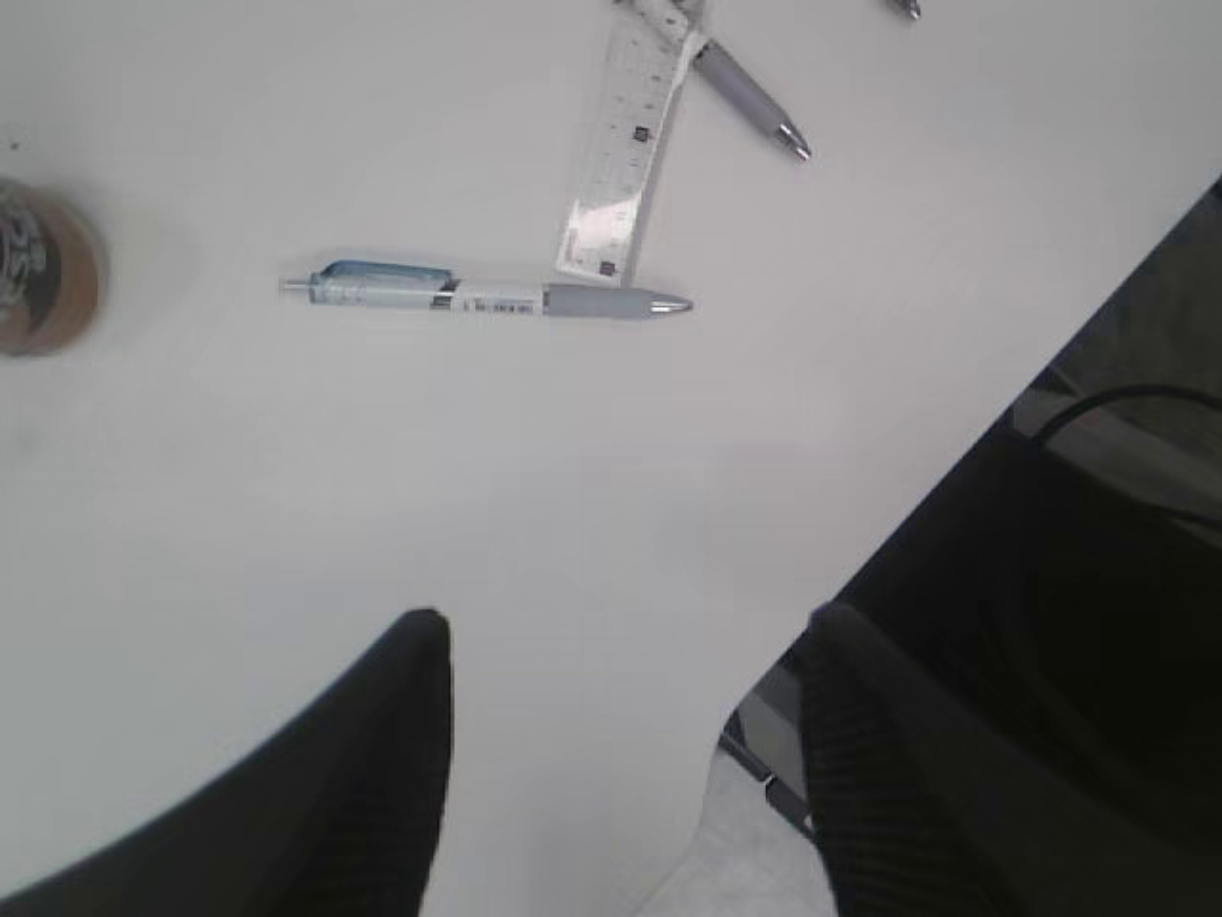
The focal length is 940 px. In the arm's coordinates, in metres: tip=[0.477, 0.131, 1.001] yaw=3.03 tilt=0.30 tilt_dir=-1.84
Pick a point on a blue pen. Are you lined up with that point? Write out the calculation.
Blue pen: pixel (480, 295)
Where the gripper would land: (592, 468)
Offset right in the picture ~ -0.041 m
Offset up in the picture ~ 0.064 m
Picture right, in the arm's axes = (cos(yaw), sin(yaw)) = (cos(3.03), sin(3.03)) = (-0.994, 0.111)
Picture up, in the arm's axes = (-sin(yaw), cos(yaw)) = (-0.111, -0.994)
Move = offset right * picture right + offset up * picture up = -0.041 * (-0.994, 0.111) + 0.064 * (-0.111, -0.994) = (0.034, -0.068) m
Target = tip + move = (0.477, 0.131) + (0.034, -0.068) = (0.511, 0.063) m
Length of the move = sqrt(0.034**2 + (-0.068)**2) = 0.076 m
Lined up (within 0.02 m)? 0.076 >= 0.02, so no
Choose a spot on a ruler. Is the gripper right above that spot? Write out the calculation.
Ruler: pixel (625, 161)
Where the gripper would land: (592, 468)
Offset right in the picture ~ 0.011 m
Offset up in the picture ~ 0.113 m
Picture right, in the arm's axes = (cos(yaw), sin(yaw)) = (cos(3.03), sin(3.03)) = (-0.994, 0.111)
Picture up, in the arm's axes = (-sin(yaw), cos(yaw)) = (-0.111, -0.994)
Move = offset right * picture right + offset up * picture up = 0.011 * (-0.994, 0.111) + 0.113 * (-0.111, -0.994) = (-0.023, -0.111) m
Target = tip + move = (0.477, 0.131) + (-0.023, -0.111) = (0.454, 0.020) m
Length of the move = sqrt((-0.023)**2 + (-0.111)**2) = 0.113 m
Lined up (within 0.02 m)? 0.113 >= 0.02, so no
